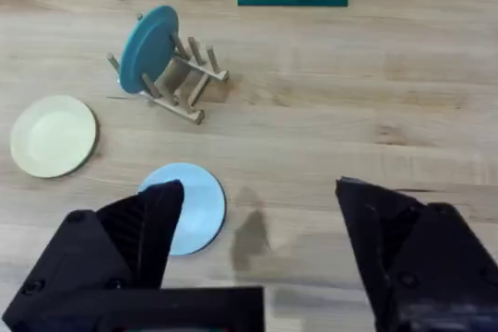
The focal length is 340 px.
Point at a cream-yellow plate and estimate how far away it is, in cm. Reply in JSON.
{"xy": [53, 136], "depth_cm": 45.7}
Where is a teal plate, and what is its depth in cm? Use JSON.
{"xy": [148, 49], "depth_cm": 38.4}
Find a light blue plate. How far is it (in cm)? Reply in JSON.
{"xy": [190, 205], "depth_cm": 41.9}
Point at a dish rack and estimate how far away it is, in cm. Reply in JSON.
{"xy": [178, 82], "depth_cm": 46.9}
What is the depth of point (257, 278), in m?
0.399
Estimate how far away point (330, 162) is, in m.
0.431
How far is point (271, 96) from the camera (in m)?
0.458
